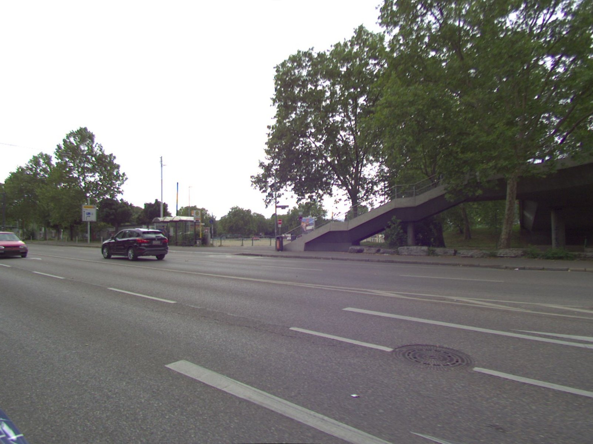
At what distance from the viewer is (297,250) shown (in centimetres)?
2595

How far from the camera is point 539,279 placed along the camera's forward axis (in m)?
11.5

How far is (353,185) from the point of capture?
33.1 meters

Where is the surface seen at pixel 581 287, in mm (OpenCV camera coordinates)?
(7032, 1577, 9487)

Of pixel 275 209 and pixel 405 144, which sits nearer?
pixel 405 144

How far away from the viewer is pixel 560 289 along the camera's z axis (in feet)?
29.5

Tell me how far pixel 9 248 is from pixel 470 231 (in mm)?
48693

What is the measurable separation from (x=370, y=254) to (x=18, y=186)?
56.0 m

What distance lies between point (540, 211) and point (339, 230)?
1970 centimetres

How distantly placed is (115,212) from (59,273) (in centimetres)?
3401

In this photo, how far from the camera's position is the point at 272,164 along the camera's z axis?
30.8 m

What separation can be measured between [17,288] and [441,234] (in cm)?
3143

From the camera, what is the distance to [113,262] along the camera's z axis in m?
16.6

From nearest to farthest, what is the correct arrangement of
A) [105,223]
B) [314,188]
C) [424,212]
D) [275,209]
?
[424,212] < [275,209] < [314,188] < [105,223]

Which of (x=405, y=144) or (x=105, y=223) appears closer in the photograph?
(x=405, y=144)

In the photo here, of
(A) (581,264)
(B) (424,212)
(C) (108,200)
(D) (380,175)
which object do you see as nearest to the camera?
(A) (581,264)

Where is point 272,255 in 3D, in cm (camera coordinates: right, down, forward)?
(-149, 203, 2322)

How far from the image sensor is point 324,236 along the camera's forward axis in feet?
85.3

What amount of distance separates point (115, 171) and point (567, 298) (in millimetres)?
51108

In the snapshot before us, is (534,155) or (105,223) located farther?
(105,223)

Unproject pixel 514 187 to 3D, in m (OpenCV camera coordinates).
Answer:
(11.57, -1.78, 20.23)

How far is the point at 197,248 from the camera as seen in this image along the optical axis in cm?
3112

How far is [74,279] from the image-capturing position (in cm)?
1055
